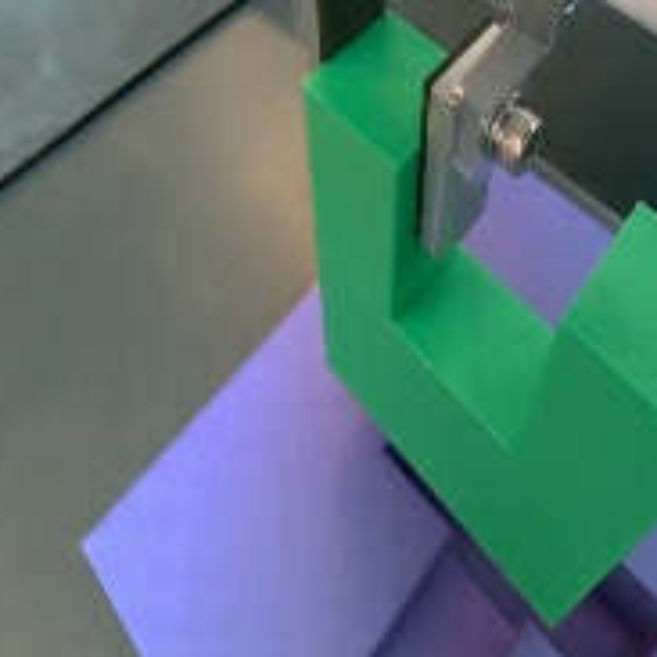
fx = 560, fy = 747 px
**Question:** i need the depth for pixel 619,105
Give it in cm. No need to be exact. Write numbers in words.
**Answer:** Thirty centimetres

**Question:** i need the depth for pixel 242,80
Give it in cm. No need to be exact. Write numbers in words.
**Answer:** Forty centimetres

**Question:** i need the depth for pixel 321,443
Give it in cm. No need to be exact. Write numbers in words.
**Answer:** Twenty-two centimetres

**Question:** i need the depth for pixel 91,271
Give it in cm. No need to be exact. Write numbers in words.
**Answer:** Thirty-five centimetres

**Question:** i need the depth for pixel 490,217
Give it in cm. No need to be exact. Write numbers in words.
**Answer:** Twenty-six centimetres

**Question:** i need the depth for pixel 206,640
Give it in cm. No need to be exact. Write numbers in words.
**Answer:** Twenty centimetres

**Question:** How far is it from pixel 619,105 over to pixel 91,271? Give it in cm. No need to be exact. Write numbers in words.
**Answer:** Thirty-two centimetres

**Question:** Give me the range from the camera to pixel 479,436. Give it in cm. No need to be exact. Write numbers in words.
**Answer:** Fifteen centimetres

